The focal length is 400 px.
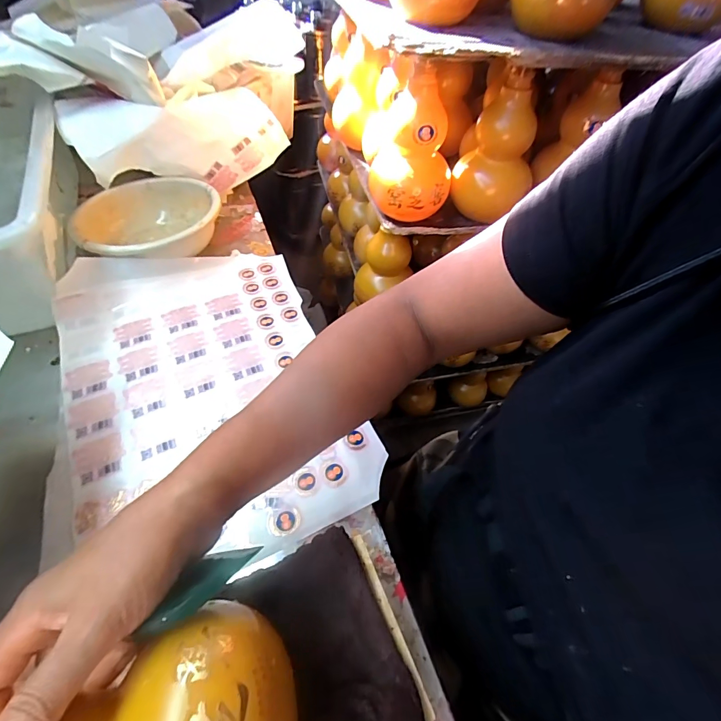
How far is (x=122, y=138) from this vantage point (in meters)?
0.56

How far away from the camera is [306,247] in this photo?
1.48 m

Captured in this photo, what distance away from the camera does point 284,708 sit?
19.9cm

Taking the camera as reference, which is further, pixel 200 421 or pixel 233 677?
pixel 200 421

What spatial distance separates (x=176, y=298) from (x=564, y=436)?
0.48 meters

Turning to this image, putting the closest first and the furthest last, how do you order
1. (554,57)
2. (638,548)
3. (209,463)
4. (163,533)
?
(638,548)
(163,533)
(209,463)
(554,57)

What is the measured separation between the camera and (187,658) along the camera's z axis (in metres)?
0.19

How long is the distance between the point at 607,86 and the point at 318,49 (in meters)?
0.98

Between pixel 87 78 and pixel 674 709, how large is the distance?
82.8cm

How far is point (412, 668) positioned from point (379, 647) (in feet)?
0.08

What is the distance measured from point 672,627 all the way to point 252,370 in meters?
0.40

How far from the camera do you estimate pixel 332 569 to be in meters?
0.29

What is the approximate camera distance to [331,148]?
942 millimetres

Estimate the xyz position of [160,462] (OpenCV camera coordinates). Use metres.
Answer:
(-0.197, 0.100, 0.397)

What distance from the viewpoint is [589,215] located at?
0.668ft

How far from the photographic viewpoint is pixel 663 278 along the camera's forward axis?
0.18 metres

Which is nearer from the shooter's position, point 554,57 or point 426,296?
point 426,296

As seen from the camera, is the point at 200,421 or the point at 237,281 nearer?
the point at 200,421

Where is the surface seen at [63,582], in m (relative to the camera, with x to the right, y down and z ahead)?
(-0.143, 0.107, 0.197)

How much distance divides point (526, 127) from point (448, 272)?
27.7cm

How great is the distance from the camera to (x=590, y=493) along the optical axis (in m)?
0.20

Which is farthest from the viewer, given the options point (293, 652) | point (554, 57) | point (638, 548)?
point (554, 57)

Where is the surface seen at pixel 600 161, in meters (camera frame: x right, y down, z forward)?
(0.124, -0.102, 0.199)
